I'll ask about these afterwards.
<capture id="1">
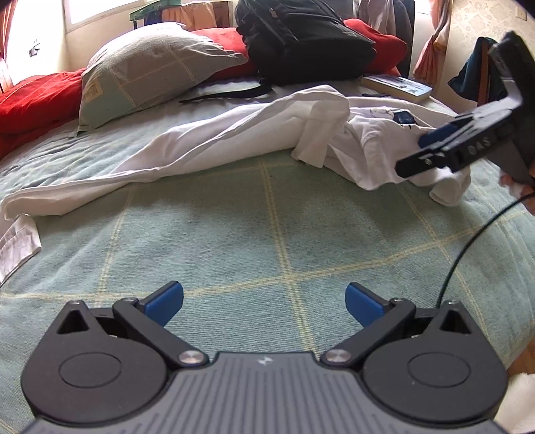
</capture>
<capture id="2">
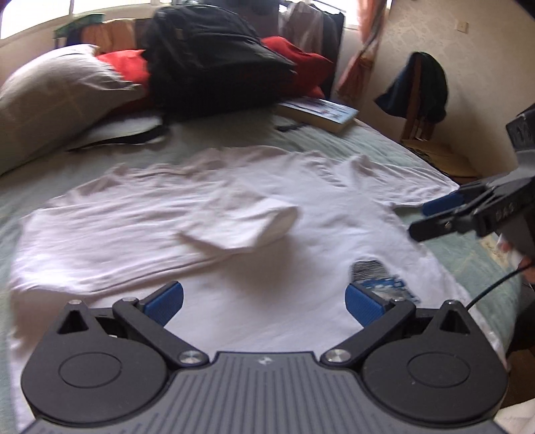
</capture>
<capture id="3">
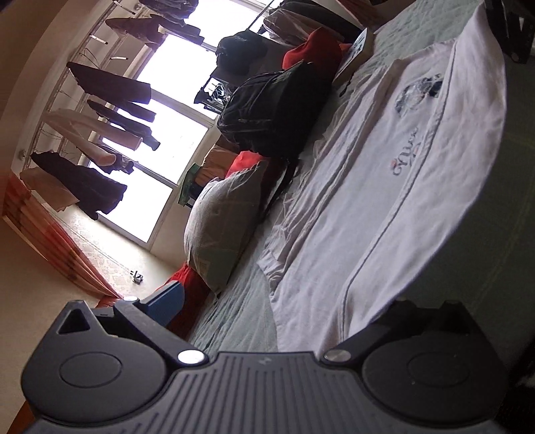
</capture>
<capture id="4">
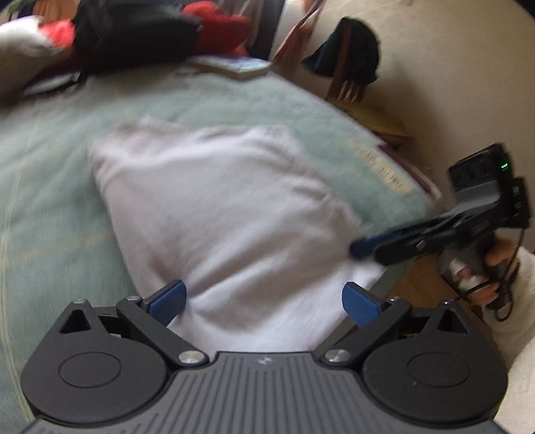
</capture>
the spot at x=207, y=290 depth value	18.1 cm
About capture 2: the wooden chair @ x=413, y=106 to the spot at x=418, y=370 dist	130.4 cm
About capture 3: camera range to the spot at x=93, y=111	193.5 cm
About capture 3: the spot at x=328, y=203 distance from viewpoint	34.6 cm
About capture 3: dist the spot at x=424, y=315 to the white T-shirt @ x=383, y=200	16.9 cm
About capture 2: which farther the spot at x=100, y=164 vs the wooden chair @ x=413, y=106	The wooden chair @ x=413, y=106
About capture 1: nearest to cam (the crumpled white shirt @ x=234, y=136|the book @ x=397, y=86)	The crumpled white shirt
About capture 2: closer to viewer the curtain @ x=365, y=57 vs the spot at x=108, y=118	The spot at x=108, y=118
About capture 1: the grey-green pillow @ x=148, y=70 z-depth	46.5 cm
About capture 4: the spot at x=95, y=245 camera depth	17.6 cm
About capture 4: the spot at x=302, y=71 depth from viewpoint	169.2 cm
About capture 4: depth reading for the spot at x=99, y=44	34.3 cm
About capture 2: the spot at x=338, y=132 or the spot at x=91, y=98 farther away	The spot at x=338, y=132
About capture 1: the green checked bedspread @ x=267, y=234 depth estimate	21.5 cm
